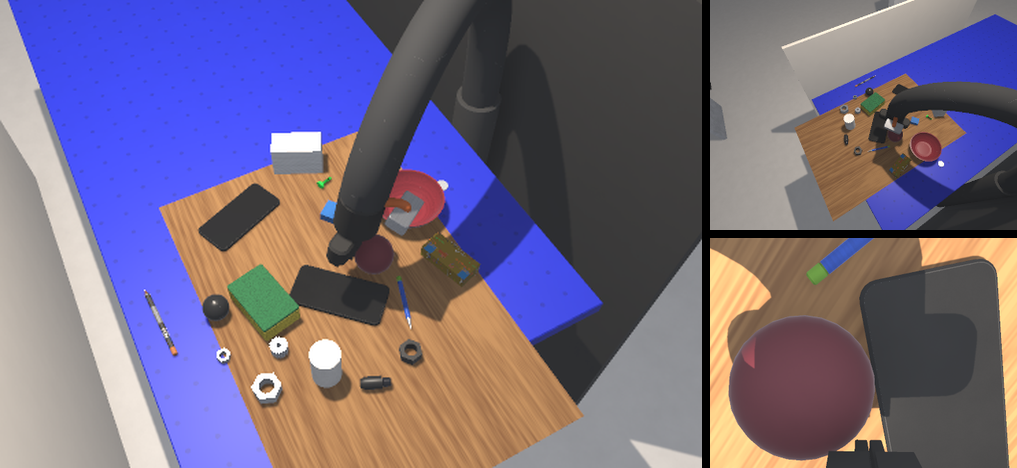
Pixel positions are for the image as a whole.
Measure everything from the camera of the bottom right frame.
Prompt: Estimate how far from the lens the phone seen at <941, 370> is.
Response: About 7.1 inches from the camera.

Prompt: Could you check which is nearer to the camera, the ball seen at <801, 387> or the pen seen at <856, 242>?
Response: Closer: the ball

Prompt: distance camera point <733, 339>
Response: It's about 6.7 inches away.

Prompt: I'd like to know the distance between the ball seen at <801, 387> and the phone seen at <941, 370>.
Response: Approximately 3.7 inches.

Prompt: The pen seen at <856, 242> from point <947, 385>, distance?
Response: It comes to 3.7 inches.

